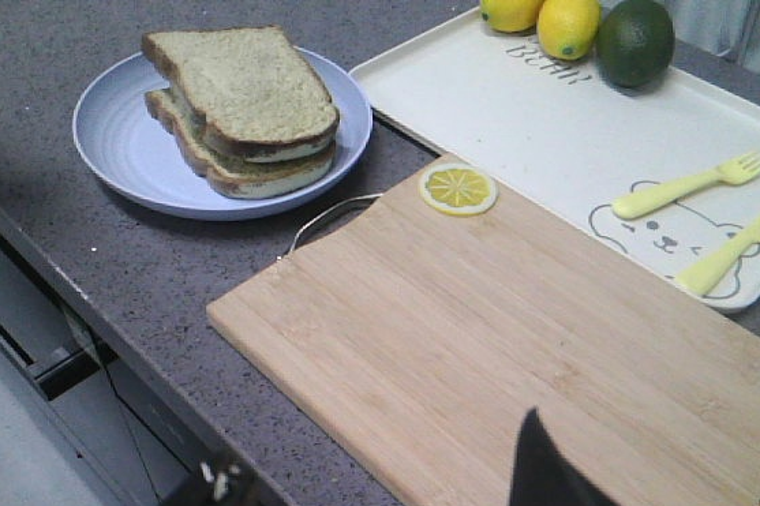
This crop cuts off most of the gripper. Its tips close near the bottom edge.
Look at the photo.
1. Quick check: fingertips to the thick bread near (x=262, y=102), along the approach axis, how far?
roughly 16.4in
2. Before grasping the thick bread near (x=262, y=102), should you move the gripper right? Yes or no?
no
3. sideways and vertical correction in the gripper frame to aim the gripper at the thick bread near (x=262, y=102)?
3.2in left; 1.6in up
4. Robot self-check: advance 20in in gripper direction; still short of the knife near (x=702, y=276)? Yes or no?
no
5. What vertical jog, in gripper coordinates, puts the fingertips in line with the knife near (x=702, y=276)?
2.8in down
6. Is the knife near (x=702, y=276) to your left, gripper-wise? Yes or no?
no
